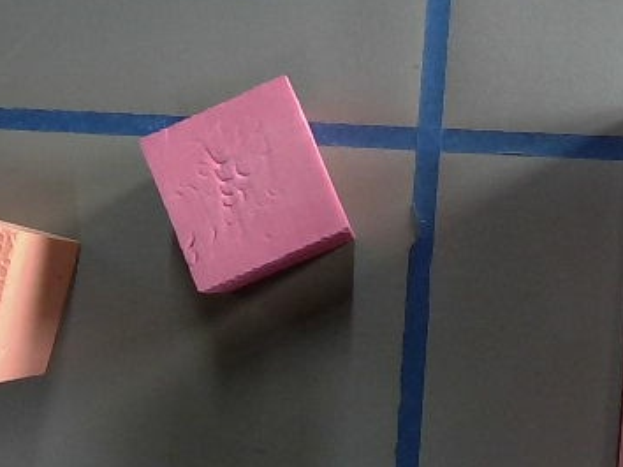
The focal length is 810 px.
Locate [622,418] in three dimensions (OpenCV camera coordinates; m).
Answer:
(0.127, 0.076, 0.334)

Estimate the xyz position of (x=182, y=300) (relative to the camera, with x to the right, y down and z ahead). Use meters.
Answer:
(-0.057, 0.029, 0.354)

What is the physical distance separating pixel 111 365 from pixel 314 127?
13.7 centimetres

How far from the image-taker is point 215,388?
350 millimetres

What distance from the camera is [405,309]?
34.5cm

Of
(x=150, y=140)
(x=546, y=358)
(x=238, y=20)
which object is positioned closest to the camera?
(x=150, y=140)

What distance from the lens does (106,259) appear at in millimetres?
358

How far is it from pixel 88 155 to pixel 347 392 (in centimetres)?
15.5

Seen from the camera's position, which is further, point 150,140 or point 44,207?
point 44,207

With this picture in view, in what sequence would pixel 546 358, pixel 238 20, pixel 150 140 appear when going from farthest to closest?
pixel 238 20
pixel 546 358
pixel 150 140

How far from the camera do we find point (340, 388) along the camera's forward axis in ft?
1.131

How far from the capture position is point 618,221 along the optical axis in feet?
1.116

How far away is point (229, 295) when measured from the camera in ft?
1.155

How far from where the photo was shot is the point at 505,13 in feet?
1.150

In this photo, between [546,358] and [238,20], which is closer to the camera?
[546,358]

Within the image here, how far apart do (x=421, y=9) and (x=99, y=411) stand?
0.224 m

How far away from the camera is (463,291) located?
343mm

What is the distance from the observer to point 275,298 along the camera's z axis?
35.0cm

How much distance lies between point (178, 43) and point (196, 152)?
0.086m

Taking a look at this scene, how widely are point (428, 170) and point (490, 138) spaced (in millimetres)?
29

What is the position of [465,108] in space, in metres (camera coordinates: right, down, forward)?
(0.065, -0.053, 0.349)

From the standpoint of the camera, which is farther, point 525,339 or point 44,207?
point 44,207

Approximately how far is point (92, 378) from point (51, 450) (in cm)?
3.7
